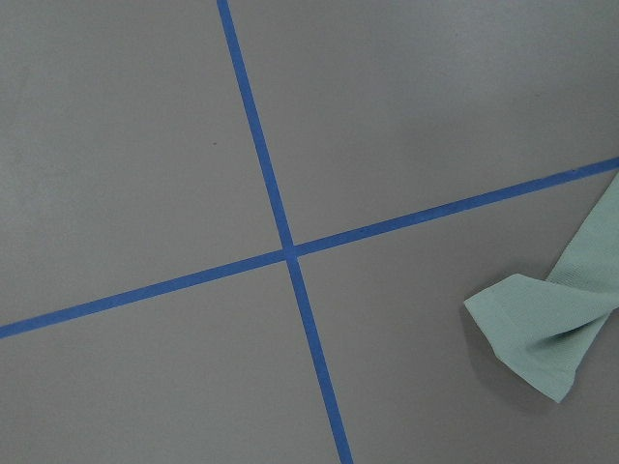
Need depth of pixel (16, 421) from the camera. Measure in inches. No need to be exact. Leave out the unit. 15
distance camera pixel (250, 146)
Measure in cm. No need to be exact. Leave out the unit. 40
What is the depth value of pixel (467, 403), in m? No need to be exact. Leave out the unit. 0.38
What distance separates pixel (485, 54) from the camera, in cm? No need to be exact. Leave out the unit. 42
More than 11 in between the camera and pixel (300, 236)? yes
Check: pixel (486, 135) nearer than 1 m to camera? yes
